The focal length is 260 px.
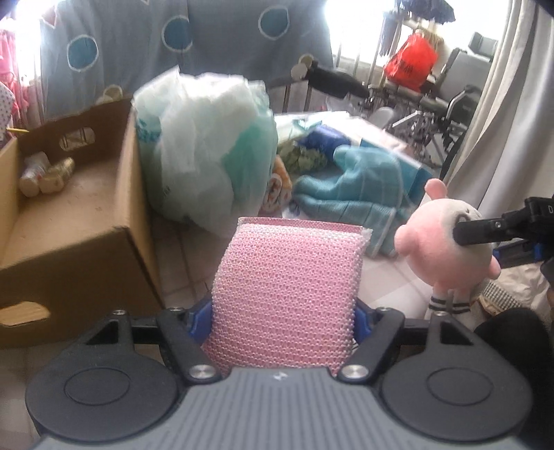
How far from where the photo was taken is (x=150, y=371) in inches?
2.23

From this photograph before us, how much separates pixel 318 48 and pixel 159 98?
1.488 meters

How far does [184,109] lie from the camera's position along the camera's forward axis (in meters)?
0.205

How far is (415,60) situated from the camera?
3.318ft

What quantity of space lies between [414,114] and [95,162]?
117.9 centimetres

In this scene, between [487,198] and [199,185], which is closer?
[199,185]

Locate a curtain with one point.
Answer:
[501,121]

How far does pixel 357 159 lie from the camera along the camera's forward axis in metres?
0.331

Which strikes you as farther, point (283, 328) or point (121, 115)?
point (121, 115)

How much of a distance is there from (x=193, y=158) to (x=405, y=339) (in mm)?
211

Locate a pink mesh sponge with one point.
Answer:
(287, 277)

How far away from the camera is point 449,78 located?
121.5 cm

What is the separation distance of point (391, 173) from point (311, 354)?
295mm

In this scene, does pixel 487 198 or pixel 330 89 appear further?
pixel 330 89

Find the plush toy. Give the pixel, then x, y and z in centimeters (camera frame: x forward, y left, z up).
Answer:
[436,242], at (19.0, -13.2, -0.4)

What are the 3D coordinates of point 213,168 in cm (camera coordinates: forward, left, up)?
(22.6, 6.1, 6.4)

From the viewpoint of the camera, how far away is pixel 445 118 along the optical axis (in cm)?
98.0

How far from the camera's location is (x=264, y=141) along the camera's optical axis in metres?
0.251

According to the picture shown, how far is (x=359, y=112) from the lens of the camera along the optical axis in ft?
4.403

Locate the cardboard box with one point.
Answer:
(87, 249)

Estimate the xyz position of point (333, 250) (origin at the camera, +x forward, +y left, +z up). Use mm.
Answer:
(125, -27, -6)
